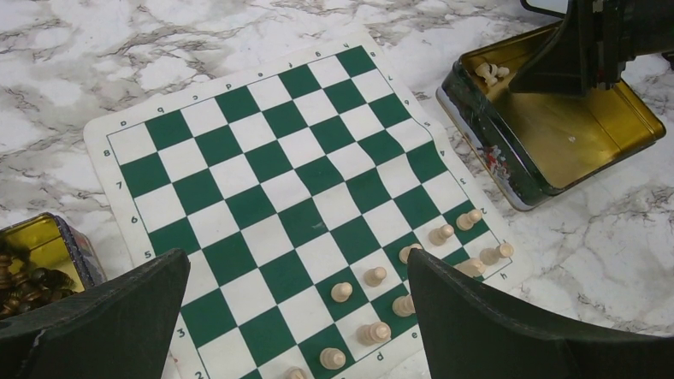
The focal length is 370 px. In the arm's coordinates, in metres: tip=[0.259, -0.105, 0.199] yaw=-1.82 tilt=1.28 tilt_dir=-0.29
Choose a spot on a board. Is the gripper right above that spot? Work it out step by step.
Board: at (285, 170)
Going straight down, the gripper lands at: (279, 317)
Gap right in the picture ≈ 0.002 m
Gap up in the picture ≈ 0.139 m
Picture right, in the arm's axes = (cos(yaw), sin(yaw)) = (cos(-1.82), sin(-1.82)) = (-0.247, -0.969)
Picture up, in the arm's axes = (-sin(yaw), cos(yaw)) = (0.969, -0.247)
Move = gap right × picture right + gap up × picture up = 0.002 × (-0.247, -0.969) + 0.139 × (0.969, -0.247) = (0.134, -0.036) m
New position = tip + move = (0.259, -0.105) + (0.134, -0.036) = (0.393, -0.141) m
Distance to move = √(0.134² + (-0.036)²) = 0.139 m
Lined up (within 0.02 m)? 0.139 ≥ 0.02, so no
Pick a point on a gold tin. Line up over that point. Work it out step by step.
Gold tin: at (546, 139)
Going straight down, the gripper lands at: (279, 317)
Gap right in the picture ≈ 0.280 m
Gap up in the picture ≈ 0.182 m
Picture right, in the arm's axes = (cos(yaw), sin(yaw)) = (cos(-1.82), sin(-1.82)) = (-0.247, -0.969)
Picture up, in the arm's axes = (-sin(yaw), cos(yaw)) = (0.969, -0.247)
Move = gap right × picture right + gap up × picture up = 0.280 × (-0.247, -0.969) + 0.182 × (0.969, -0.247) = (0.107, -0.316) m
New position = tip + move = (0.259, -0.105) + (0.107, -0.316) = (0.366, -0.421) m
Distance to move = √(0.107² + (-0.316)²) = 0.334 m
Lined up before moving (within 0.02 m)? 0.334 ≥ 0.02, so no
